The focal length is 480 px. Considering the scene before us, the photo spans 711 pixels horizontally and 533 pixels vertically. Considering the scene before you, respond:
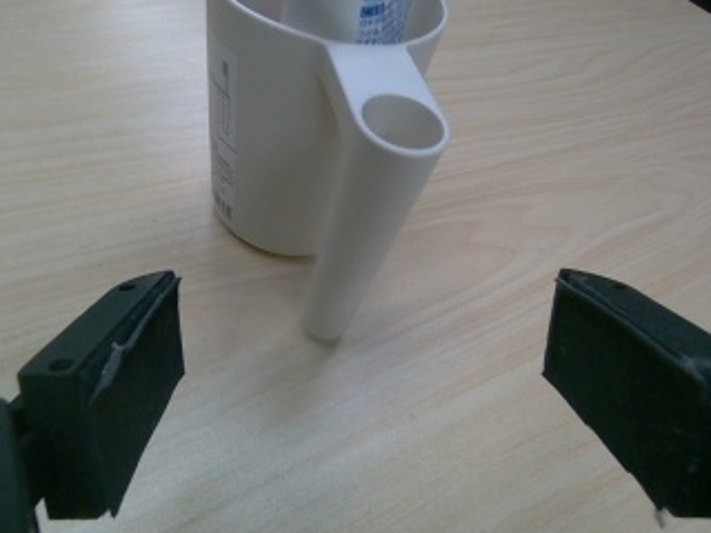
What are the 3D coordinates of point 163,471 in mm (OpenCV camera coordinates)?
(-60, 64, 145)

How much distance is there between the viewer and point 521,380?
0.197 metres

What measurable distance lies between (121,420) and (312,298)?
0.325 ft

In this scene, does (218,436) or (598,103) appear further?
(598,103)

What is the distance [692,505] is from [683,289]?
0.216 meters

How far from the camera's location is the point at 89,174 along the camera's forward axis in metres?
0.204

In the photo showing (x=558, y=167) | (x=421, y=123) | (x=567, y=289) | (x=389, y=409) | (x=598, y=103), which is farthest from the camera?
(x=598, y=103)

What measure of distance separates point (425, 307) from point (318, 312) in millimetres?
57

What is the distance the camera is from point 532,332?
0.696 ft

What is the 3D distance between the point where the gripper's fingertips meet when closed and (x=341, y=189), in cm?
2.8

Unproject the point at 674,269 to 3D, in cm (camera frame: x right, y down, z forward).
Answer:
(16.2, 0.2, 25.9)

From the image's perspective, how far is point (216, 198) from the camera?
0.193 meters

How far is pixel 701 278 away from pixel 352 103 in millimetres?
235

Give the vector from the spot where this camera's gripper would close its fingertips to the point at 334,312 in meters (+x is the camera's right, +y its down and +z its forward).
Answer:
(-0.008, 0.008, 0.051)

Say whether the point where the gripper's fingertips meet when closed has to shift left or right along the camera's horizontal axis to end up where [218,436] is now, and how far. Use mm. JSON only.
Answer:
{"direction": "left", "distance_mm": 46}

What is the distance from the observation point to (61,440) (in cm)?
6.1

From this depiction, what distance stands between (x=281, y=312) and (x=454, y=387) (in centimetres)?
7.2

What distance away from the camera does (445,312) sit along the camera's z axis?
0.679 ft

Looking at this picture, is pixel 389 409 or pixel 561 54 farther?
pixel 561 54

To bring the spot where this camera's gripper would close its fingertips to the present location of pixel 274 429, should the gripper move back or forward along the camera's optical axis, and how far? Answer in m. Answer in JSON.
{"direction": "forward", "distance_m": 0.047}

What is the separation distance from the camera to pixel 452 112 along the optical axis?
296 millimetres

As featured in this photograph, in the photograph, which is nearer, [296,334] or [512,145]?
[296,334]

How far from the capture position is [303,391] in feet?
0.562

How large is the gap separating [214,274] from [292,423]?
6.7 centimetres

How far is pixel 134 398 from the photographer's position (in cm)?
7.4

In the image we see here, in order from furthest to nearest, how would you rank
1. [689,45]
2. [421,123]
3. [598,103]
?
[689,45]
[598,103]
[421,123]

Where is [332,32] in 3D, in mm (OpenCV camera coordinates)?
(-6, -61, 126)
